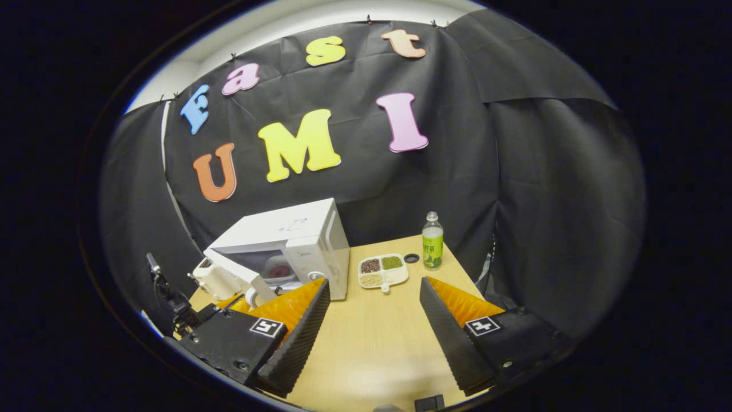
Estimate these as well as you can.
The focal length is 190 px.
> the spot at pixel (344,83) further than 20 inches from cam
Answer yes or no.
yes
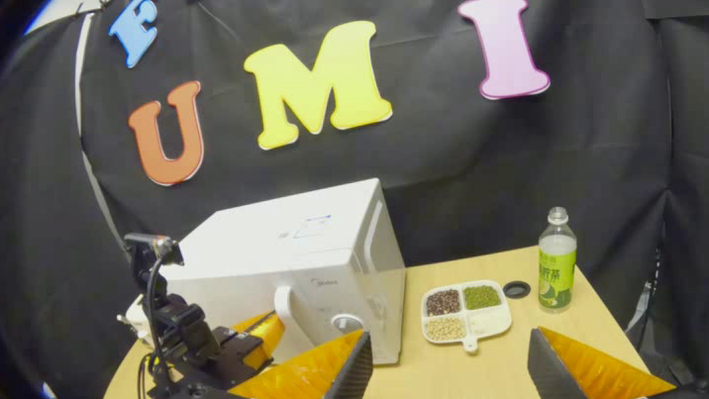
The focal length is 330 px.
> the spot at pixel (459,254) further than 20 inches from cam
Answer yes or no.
yes
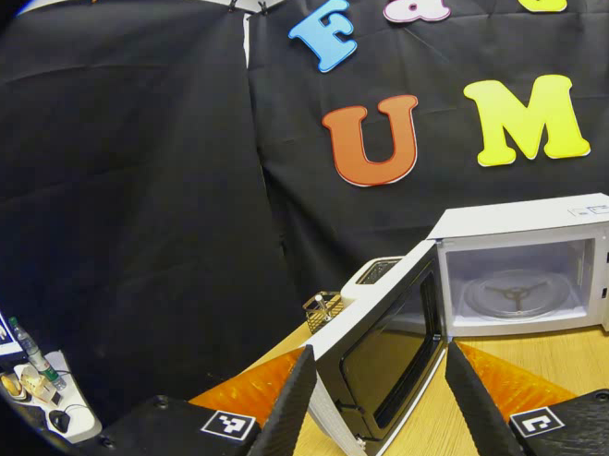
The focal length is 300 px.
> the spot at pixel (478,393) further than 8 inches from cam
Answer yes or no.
no
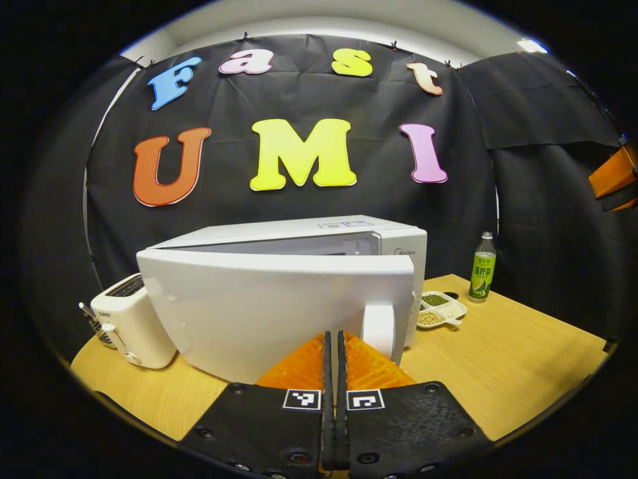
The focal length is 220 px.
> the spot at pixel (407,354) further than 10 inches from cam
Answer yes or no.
yes
